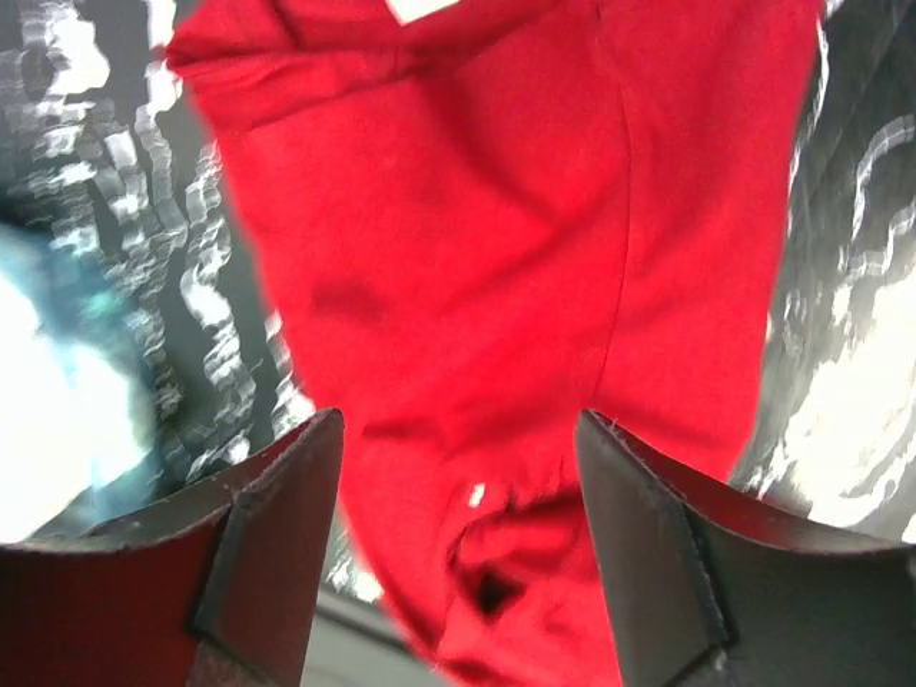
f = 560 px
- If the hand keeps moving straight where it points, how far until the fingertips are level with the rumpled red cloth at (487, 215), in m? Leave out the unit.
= 0.127
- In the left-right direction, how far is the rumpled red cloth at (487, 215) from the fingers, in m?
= right: 0.013
